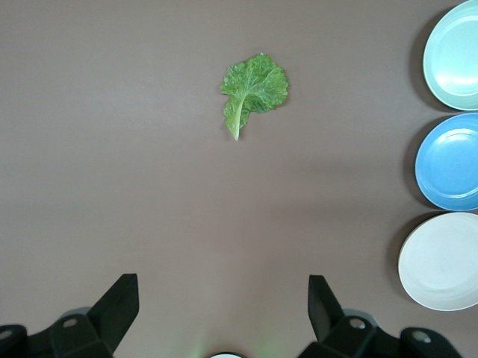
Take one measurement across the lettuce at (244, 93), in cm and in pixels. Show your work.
True size ≈ 14.0 cm
Opposite edges: (223, 111), (278, 66)
Size in pixels = √((278 - 223)² + (111 - 66)²) = 71 px
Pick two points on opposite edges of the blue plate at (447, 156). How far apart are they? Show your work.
True size ≈ 18.3 cm
Opposite edges: (446, 119), (446, 209)
Size in pixels = 209 - 119 = 90 px
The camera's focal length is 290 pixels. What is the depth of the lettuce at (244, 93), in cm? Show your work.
Depth = focal length × true size / size in pixels = 290 × 14.0 / 71 = 57.2 cm
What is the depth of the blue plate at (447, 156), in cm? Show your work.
Depth = focal length × true size / size in pixels = 290 × 18.3 / 90 = 59.0 cm
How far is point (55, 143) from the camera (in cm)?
61.9
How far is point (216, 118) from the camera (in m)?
0.598
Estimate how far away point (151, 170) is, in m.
0.623
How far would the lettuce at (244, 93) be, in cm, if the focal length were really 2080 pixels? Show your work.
Depth = focal length × true size / size in pixels = 2080 × 14.0 / 71 = 410.1 cm
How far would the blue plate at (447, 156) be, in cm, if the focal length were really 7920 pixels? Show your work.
Depth = focal length × true size / size in pixels = 7920 × 18.3 / 90 = 1610.4 cm
